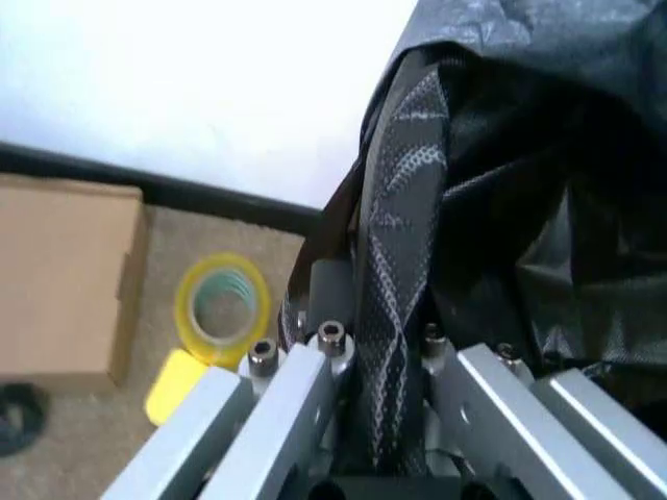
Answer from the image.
Looking at the point at [58, 35] and the point at [58, 133], the camera sits closer to the point at [58, 35].
Measured in 3D, the distance from the yellow tape roll @ [222, 310] to the point at [137, 342] is 107 mm.
Relative to the camera, the point at [335, 178] sits at a depth of 505 mm.
In this image, the depth of the yellow tape roll @ [222, 310] is roughly 467 mm.
Between the point at [58, 35] and the point at [29, 338], the distance is 251 mm.
The distance from the camera to the point at [84, 278] is 400 mm.
